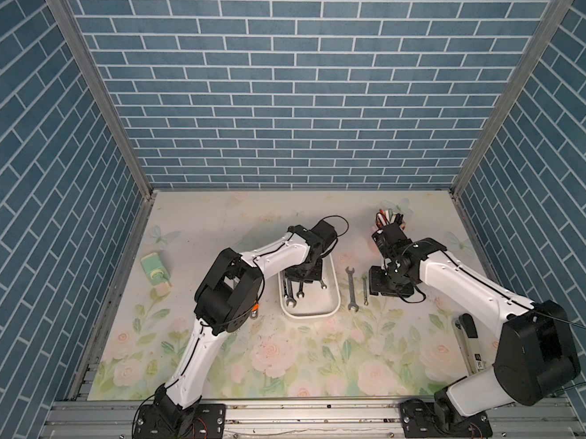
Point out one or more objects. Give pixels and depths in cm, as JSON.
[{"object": "silver double open-end wrench", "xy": [352, 305], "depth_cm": 93.3}, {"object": "green sponge block", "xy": [155, 269], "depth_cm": 93.4}, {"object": "aluminium base rail", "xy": [311, 423], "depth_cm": 76.1}]
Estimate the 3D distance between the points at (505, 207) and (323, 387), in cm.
76.6
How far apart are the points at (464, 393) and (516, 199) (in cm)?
61.1
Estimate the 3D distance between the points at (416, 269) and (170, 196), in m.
0.939
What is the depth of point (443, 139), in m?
1.102
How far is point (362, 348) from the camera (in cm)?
86.4
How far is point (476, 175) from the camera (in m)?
1.171
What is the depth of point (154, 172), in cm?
120.5
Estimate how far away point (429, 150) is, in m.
1.135
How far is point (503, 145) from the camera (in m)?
1.021
